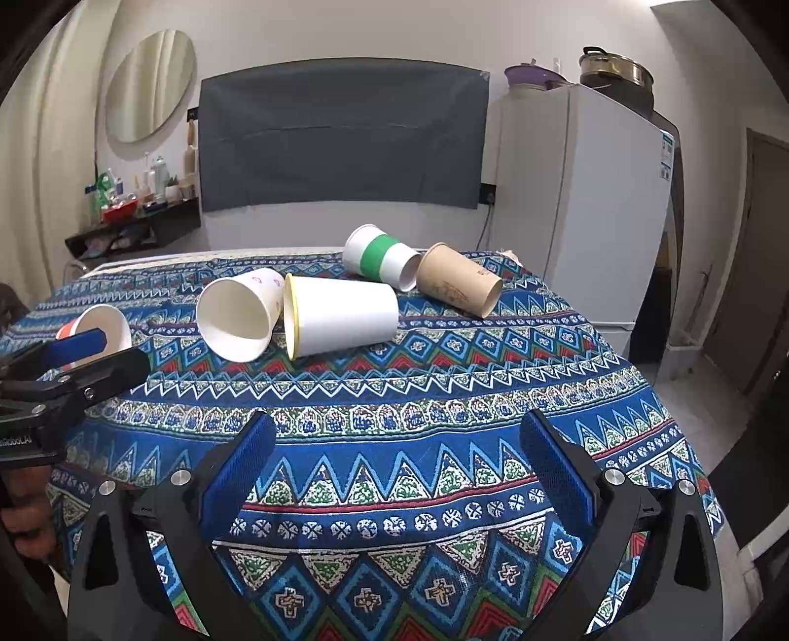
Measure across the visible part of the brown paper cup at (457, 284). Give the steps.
Actual size ≈ 5.6 cm
Edges: (449, 303), (469, 259)
Apparent size = √((469 − 449)² + (303 − 259)²) = 48 px
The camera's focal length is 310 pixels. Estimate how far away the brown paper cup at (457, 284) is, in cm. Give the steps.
Depth = focal length × actual size / apparent size = 310 × 5.6 / 48 = 36.2 cm
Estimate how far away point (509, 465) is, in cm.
17.3
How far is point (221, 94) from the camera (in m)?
0.796
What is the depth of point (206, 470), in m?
0.068
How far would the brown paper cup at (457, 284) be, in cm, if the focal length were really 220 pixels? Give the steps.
Depth = focal length × actual size / apparent size = 220 × 5.6 / 48 = 25.7 cm
